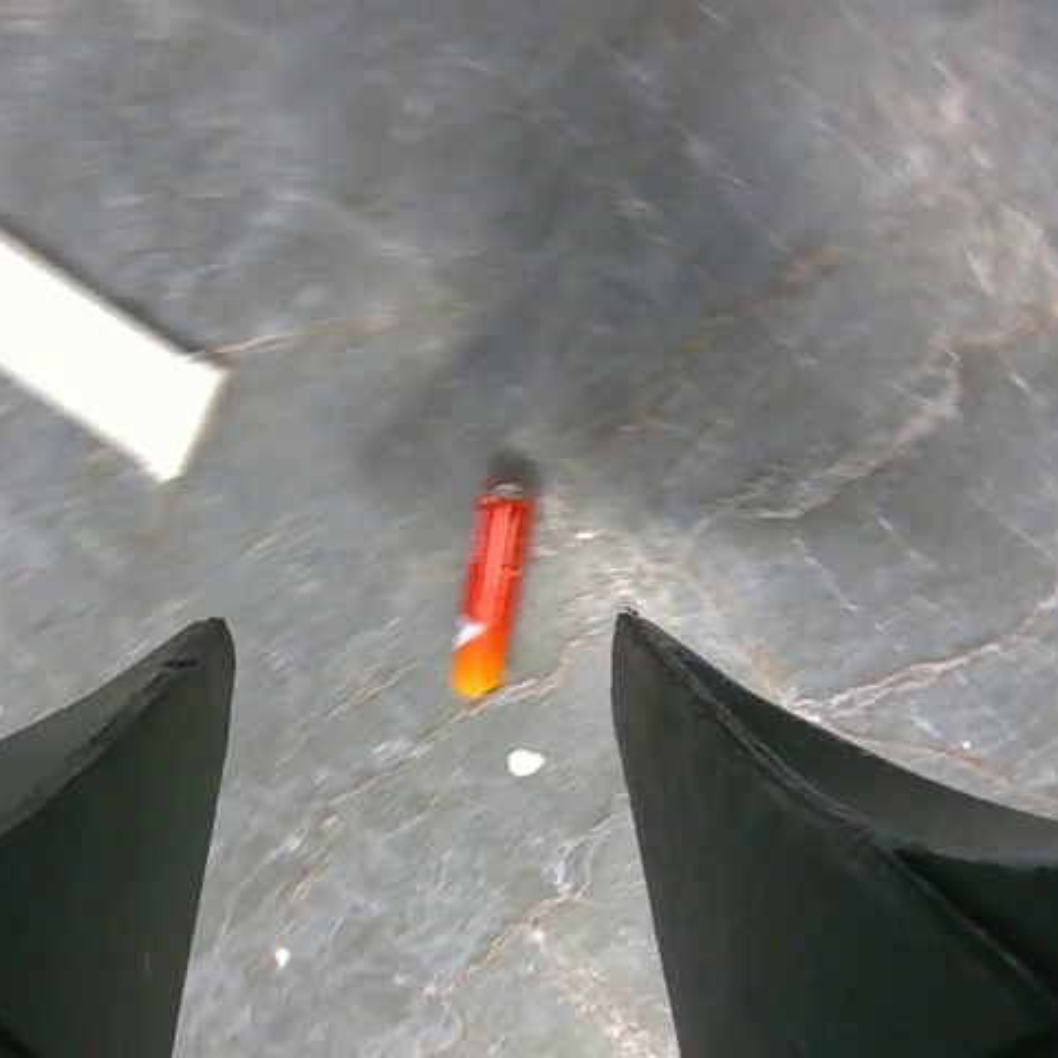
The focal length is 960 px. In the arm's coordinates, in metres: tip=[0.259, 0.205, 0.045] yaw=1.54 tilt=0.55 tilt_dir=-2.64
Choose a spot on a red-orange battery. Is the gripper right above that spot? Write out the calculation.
Red-orange battery: pixel (492, 591)
Spot straight below the gripper: (474, 556)
Offset right in the picture ≈ 0.004 m
Offset up in the picture ≈ -0.007 m
Picture right, in the arm's axes = (cos(yaw), sin(yaw)) = (cos(1.54), sin(1.54)) = (0.031, 1.000)
Picture up, in the arm's axes = (-sin(yaw), cos(yaw)) = (-1.000, 0.031)
Move = offset right × picture right + offset up × picture up = 0.004 × (0.031, 1.000) + (-0.007) × (-1.000, 0.031) = (0.007, 0.004) m
Target = tip + move = (0.259, 0.205) + (0.007, 0.004) = (0.266, 0.209) m
Length of the move = √(0.007² + 0.004²) = 0.008 m
Lined up (within 0.02 m)? 0.008 < 0.02, so yes
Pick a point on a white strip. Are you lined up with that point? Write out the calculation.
White strip: pixel (69, 342)
Spot straight below the gripper: (474, 556)
Offset right in the picture ≈ -0.081 m
Offset up in the picture ≈ 0.036 m
Picture right, in the arm's axes = (cos(yaw), sin(yaw)) = (cos(1.54), sin(1.54)) = (0.031, 1.000)
Picture up, in the arm's axes = (-sin(yaw), cos(yaw)) = (-1.000, 0.031)
Move = offset right × picture right + offset up × picture up = -0.081 × (0.031, 1.000) + 0.036 × (-1.000, 0.031) = (-0.039, -0.080) m
Target = tip + move = (0.259, 0.205) + (-0.039, -0.080) = (0.220, 0.125) m
Length of the move = √((-0.039)² + (-0.080)²) = 0.089 m
Lined up (within 0.02 m)? 0.089 ≥ 0.02, so no
